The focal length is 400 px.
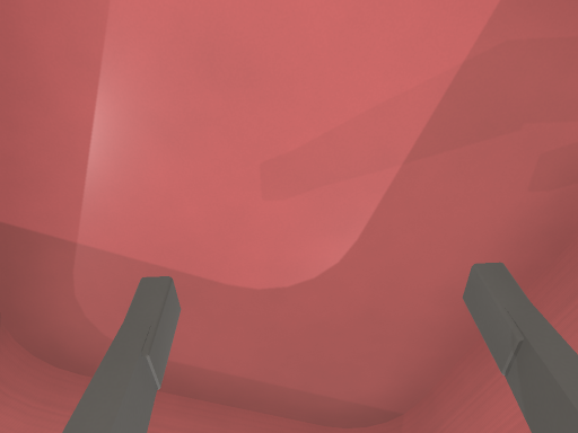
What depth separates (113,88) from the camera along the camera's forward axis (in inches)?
5.28

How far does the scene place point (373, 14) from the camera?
0.123m

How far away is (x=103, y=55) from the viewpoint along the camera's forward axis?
0.129 m

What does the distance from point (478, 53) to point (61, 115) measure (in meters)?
0.142

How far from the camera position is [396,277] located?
18.1 cm

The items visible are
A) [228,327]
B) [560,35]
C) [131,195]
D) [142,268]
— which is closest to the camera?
[560,35]

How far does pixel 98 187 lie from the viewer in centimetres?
15.4

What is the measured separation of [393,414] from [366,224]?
141 mm

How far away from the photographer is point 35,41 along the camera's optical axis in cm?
12.6

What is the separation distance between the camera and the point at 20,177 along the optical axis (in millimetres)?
152

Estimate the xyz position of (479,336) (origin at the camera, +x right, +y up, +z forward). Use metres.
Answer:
(0.097, -0.061, 0.204)

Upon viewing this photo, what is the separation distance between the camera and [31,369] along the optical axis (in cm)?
20.2

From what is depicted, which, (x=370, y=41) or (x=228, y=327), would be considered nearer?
(x=370, y=41)

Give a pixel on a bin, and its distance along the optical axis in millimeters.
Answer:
[283, 203], 159 millimeters

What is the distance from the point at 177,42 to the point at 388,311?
0.147 m

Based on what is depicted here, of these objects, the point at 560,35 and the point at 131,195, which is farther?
the point at 131,195

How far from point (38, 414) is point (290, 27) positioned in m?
0.207

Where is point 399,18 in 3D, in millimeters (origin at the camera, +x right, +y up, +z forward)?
(34, 61, 124)
